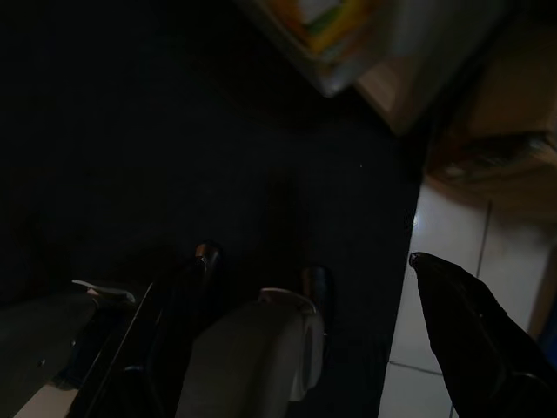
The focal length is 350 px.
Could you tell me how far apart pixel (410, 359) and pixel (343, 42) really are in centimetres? 54.9
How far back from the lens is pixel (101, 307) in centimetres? 38.4
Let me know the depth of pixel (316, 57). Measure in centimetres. 30.9
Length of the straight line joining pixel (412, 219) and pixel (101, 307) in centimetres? 50.3
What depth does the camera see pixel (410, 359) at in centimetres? 62.0
